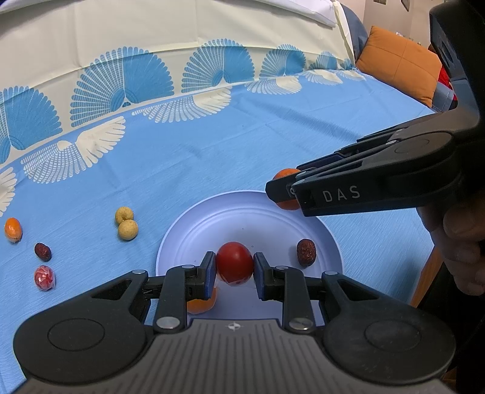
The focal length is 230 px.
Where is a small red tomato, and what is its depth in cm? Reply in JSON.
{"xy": [234, 263], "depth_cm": 14.1}
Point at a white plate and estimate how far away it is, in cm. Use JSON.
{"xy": [194, 230], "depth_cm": 27.1}
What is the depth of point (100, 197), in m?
0.317
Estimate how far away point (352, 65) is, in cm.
104.9
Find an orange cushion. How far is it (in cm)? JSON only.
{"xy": [400, 64], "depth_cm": 85.0}
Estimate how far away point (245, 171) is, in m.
0.365
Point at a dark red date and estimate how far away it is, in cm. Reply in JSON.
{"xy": [306, 252], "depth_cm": 24.0}
